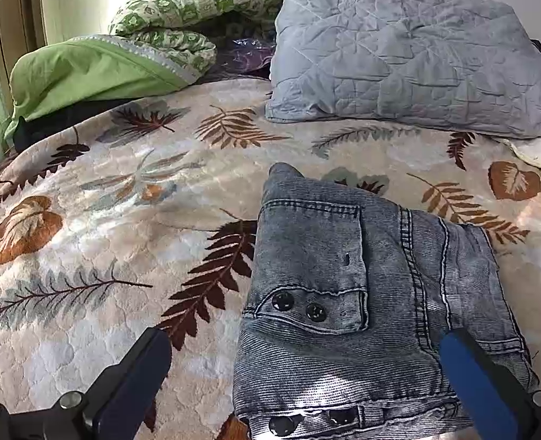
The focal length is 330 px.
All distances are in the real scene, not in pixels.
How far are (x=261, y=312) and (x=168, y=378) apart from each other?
8.8 cm

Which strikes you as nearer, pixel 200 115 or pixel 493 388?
pixel 493 388

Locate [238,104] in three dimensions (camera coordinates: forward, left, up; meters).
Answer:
(0.583, 0.062, 0.217)

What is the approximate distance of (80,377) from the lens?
0.202m

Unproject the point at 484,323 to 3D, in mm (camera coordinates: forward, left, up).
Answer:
(200, -162, -78)

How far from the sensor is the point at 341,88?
20.04 inches

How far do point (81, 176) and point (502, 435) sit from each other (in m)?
0.511

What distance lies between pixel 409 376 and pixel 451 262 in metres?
0.128

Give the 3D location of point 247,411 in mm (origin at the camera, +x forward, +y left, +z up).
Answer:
(156, 15, -103)

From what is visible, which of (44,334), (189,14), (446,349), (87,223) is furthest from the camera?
(189,14)

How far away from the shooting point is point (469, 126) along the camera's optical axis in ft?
1.688

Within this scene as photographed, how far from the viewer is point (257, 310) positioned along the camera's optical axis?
0.209 m

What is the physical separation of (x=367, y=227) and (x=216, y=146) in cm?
28.3

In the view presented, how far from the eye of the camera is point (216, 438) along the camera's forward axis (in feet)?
0.592

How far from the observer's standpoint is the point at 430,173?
43.1 centimetres

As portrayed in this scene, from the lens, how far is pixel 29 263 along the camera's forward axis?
0.927ft

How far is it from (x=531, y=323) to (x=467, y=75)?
1.447 ft

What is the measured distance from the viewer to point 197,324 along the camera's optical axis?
0.805 feet

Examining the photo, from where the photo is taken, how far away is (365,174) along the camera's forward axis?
0.421 m

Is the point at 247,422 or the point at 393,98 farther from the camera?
the point at 393,98

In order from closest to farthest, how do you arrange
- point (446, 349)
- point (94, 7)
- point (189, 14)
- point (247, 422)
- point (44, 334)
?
point (446, 349)
point (247, 422)
point (44, 334)
point (189, 14)
point (94, 7)

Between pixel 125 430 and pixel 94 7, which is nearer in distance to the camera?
pixel 125 430

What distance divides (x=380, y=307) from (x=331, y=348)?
0.047 metres
